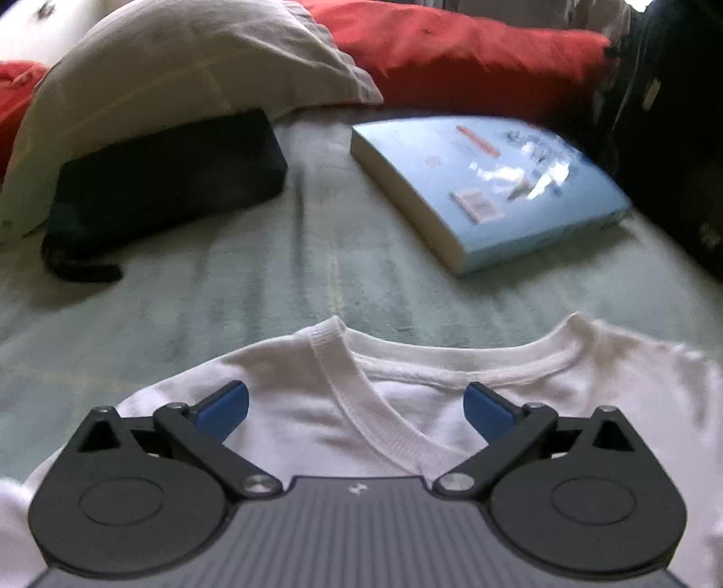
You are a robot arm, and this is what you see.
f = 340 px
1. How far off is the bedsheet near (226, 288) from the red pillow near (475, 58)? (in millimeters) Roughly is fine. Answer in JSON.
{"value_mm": 437}
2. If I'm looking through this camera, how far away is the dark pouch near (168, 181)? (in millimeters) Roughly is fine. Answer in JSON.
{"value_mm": 212}
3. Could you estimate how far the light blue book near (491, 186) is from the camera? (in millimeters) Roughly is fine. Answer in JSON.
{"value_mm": 242}
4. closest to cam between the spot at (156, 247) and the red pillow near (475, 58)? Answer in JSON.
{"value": "spot at (156, 247)"}
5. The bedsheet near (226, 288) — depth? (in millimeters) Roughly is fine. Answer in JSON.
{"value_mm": 193}
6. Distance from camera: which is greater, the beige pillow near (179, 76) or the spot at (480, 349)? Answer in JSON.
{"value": "beige pillow near (179, 76)"}
